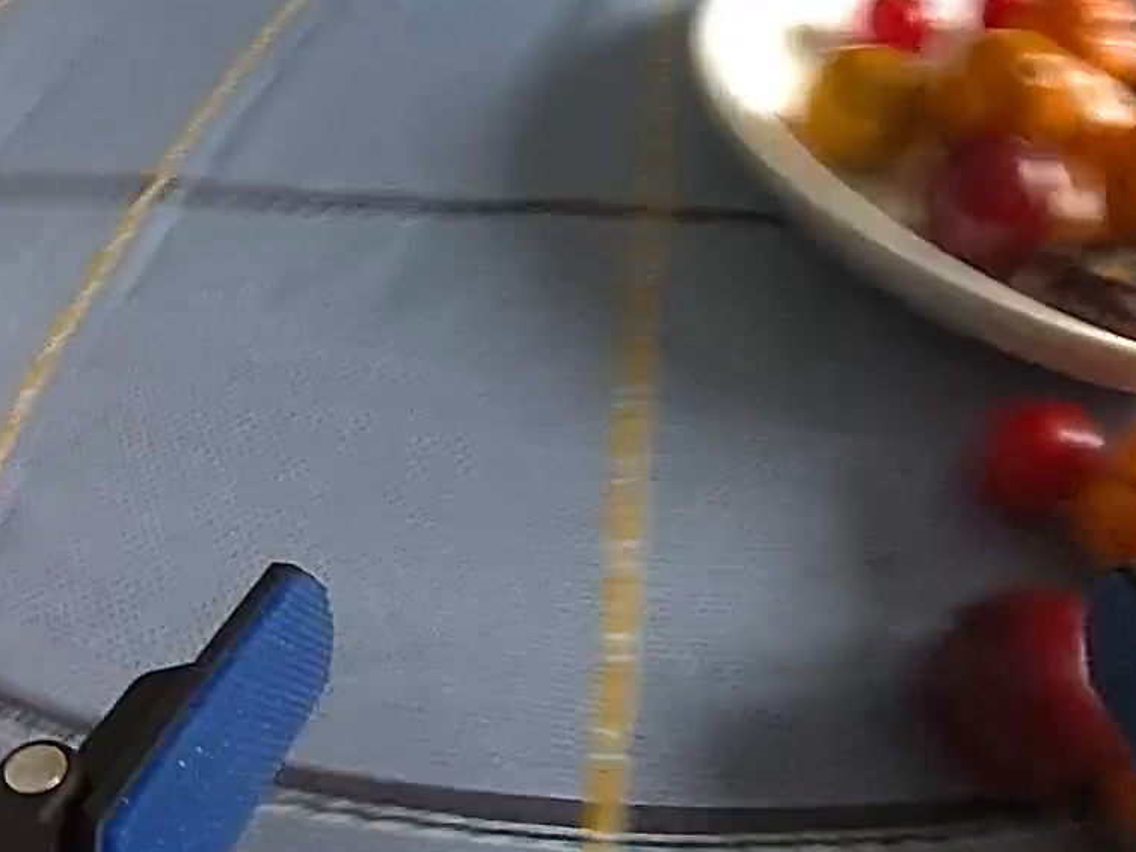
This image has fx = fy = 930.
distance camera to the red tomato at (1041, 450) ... 183 millimetres
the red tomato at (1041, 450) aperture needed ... 28 millimetres
